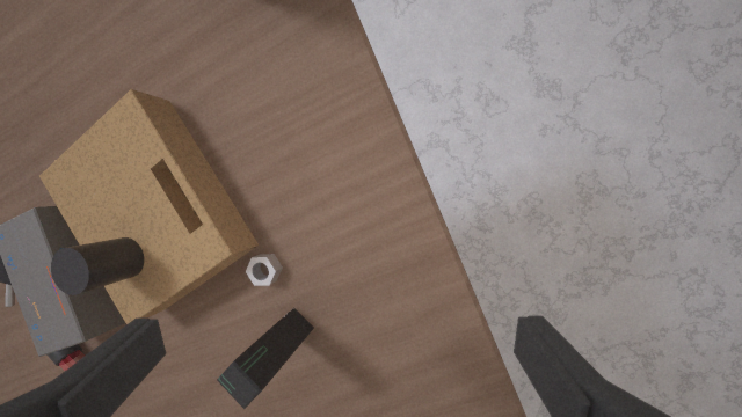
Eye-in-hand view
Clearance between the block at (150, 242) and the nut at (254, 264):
0.005 meters
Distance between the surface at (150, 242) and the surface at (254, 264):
0.056 meters
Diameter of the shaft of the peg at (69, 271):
0.022 meters
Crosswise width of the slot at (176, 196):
0.010 meters
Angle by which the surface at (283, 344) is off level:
90 degrees
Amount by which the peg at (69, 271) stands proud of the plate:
0.027 meters
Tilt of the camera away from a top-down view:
13 degrees
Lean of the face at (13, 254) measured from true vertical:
90 degrees
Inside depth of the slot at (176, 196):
0.011 meters
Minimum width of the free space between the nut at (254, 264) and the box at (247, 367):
0.018 meters
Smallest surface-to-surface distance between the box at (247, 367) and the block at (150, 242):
0.041 meters
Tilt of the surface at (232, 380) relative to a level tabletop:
0 degrees
